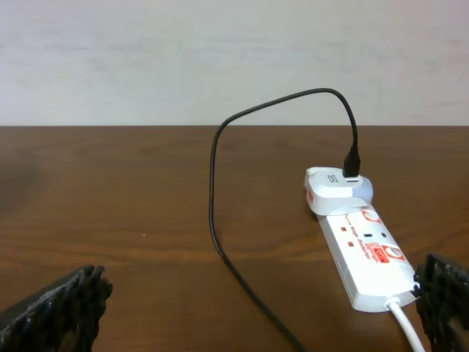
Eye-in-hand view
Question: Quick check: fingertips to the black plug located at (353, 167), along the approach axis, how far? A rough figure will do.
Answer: The black plug located at (353, 167) is 25 centimeters ahead.

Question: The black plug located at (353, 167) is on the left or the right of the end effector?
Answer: Right, I think.

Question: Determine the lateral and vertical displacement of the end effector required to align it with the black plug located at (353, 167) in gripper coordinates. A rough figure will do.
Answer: The sideways and vertical offset from the gripper's axis to the black plug located at (353, 167) is 11 centimeters to the right and 7 centimeters down.

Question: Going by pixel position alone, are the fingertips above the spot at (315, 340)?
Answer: Yes.

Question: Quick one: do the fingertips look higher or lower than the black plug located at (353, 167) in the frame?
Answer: In the frame, the fingertips appear lower than the black plug located at (353, 167).

